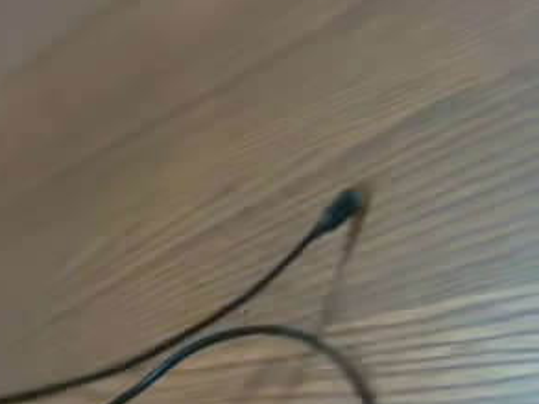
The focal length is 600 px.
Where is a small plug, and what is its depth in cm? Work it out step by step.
Position in the image: (346, 205)
Edge pixels: (317, 235), (360, 192)
Size in the image = sqrt((360 - 317)^2 + (235 - 192)^2) = 61 px
Actual size: about 3.7 cm
Distance from the camera = focal length * actual size / size in the image = 600 * 3.7 / 61 = 36.4 cm
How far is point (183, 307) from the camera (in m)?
0.420
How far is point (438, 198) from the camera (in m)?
0.329
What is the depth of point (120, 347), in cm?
44.6
